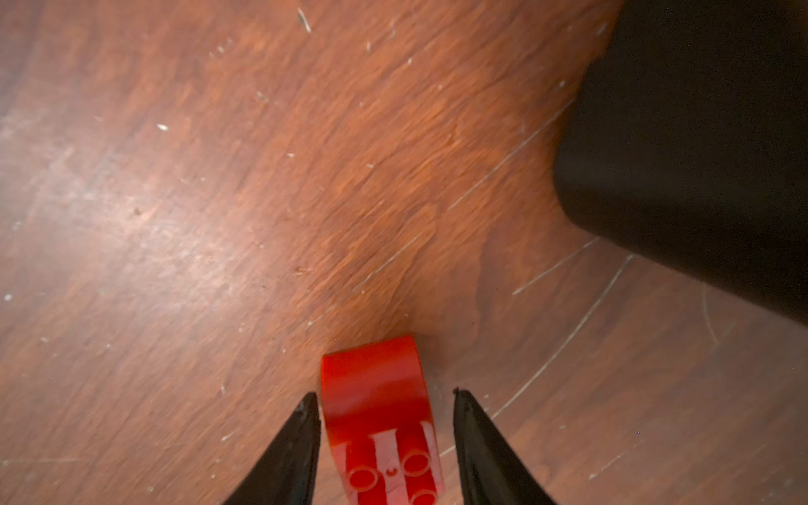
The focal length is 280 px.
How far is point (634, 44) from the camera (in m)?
0.063
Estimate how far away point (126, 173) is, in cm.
7.5
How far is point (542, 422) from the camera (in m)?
0.121
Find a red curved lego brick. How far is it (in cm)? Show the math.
Pixel: (377, 411)
Edges: (329, 439), (431, 417)
Size in the image = √((431 − 329)² + (439 − 417)²) = 104 px
Real size ≈ 3.1 cm
Depth = focal length × real size ÷ size in the image = 280 × 3.1 ÷ 104 = 8.3 cm
